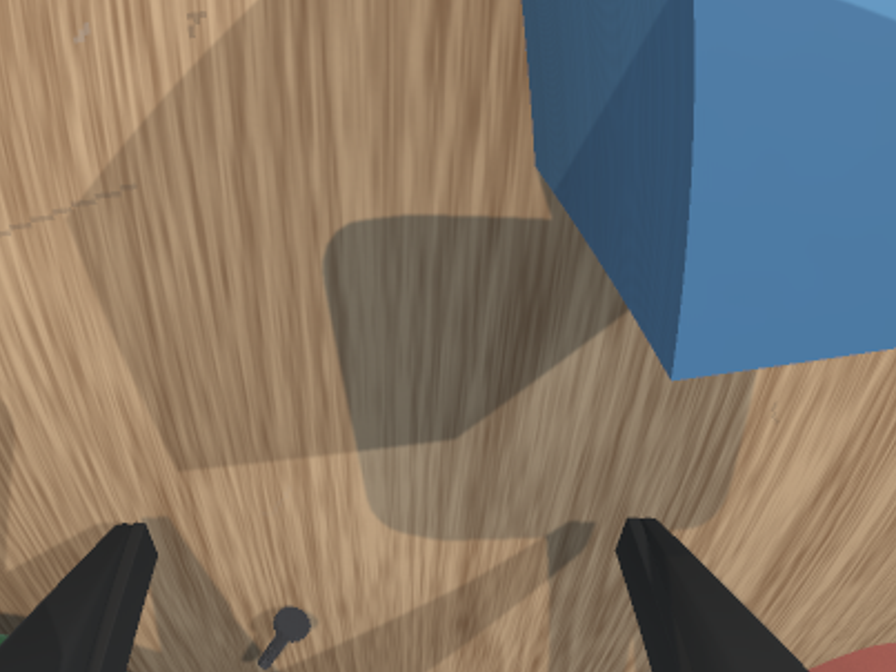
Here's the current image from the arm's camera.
Q1. How far is the bolt laterally from where the fingertips are? In centimeters, please.
A1. 1.9 centimeters to the left

Q2. Gripper needs to go left or right to reach the cube at pixel (817, 92)?
A2. Right

Q3. If we only count the gripper's forward direction, how far is the spot at (370, 408) from the fingertips? In centimeters, please.
A3. 0.5 centimeters

Q4. Operator question: is the spot at (772, 595) on the right of the gripper? Yes or no?
A4. Yes

Q5. how far ahead along the gripper direction is the spot at (772, 595)
In centimeters, please.
A5. 0.7 centimeters

